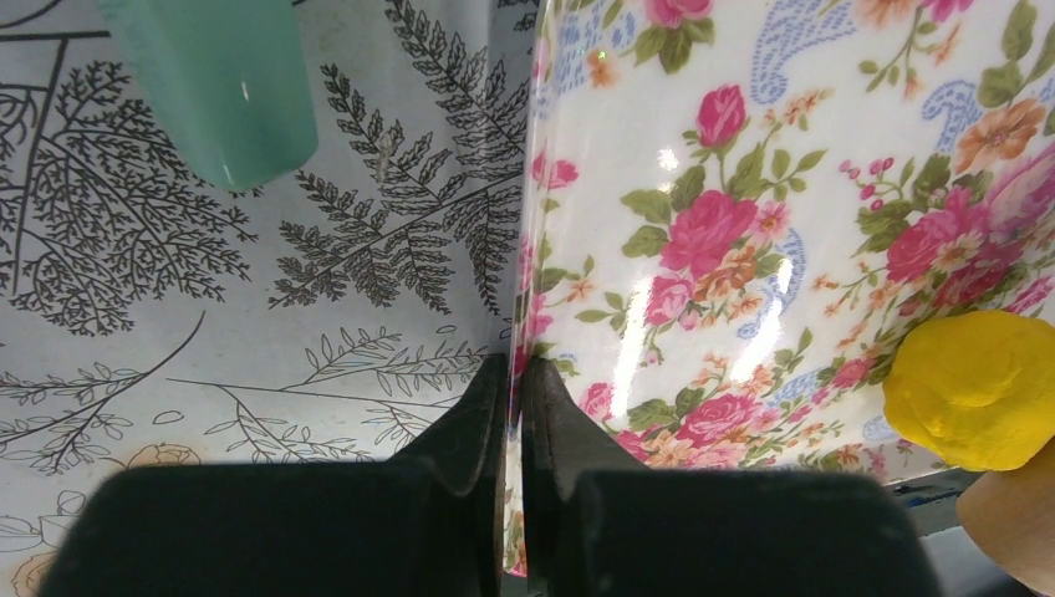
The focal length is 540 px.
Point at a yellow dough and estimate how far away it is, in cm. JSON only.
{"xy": [968, 386], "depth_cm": 17.0}
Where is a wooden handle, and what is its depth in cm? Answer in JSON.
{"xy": [1005, 506], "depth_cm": 17.9}
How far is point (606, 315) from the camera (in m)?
0.146
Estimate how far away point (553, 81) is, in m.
0.103
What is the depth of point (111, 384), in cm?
12.0
